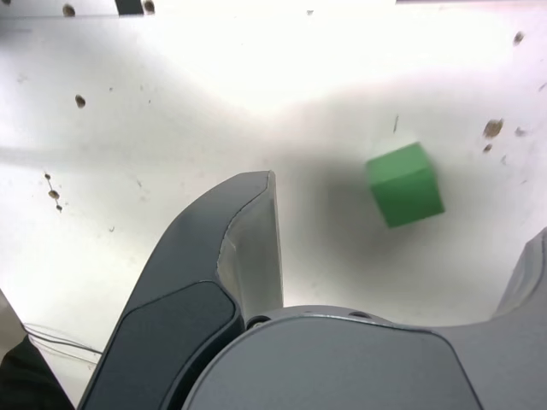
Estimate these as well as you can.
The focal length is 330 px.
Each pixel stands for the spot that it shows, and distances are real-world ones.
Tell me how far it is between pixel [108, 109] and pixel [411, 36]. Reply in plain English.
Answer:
The estimated distance from pixel [411, 36] to pixel [108, 109] is 23.7 cm.
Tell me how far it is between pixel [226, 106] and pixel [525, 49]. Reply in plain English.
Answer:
The estimated distance from pixel [525, 49] to pixel [226, 106] is 19.7 cm.
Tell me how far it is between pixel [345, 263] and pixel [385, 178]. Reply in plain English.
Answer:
The estimated distance from pixel [385, 178] to pixel [345, 263] is 11.6 cm.
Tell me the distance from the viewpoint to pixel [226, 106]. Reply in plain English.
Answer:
In camera coordinates, pixel [226, 106] has a depth of 25.7 cm.
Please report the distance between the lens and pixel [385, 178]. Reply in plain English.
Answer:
The camera sees pixel [385, 178] at a depth of 22.4 cm.
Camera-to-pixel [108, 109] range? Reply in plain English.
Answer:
Seen from the camera, pixel [108, 109] lies at a depth of 27.8 cm.
